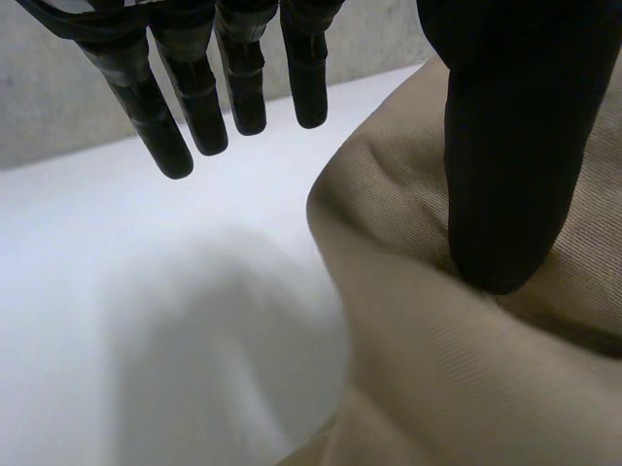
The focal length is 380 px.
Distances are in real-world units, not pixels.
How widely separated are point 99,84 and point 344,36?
1.363ft

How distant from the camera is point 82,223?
16.03 inches

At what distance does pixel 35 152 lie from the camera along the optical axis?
1.658 ft

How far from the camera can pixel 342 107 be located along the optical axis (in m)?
0.624

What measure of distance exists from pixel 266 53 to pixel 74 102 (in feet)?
0.967

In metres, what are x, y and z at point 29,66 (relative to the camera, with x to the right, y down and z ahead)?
(-0.350, -0.211, 0.468)

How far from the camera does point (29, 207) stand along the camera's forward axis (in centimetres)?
42.7

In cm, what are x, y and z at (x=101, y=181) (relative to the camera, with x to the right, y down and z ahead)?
(-26.2, -6.9, 47.1)

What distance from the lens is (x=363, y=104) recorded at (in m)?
0.631

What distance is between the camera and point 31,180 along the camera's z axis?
473 mm

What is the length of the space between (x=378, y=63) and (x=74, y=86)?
1.734 ft

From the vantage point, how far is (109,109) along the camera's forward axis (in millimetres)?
533

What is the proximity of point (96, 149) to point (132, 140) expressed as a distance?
5.0 cm

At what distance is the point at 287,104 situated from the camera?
24.94 inches

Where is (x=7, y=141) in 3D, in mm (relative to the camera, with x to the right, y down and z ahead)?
(-391, -122, 486)

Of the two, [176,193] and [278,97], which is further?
[278,97]

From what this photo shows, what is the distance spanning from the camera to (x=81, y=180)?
0.473 m

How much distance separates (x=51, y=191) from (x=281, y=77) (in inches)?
15.46

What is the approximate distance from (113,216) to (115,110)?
0.674 feet
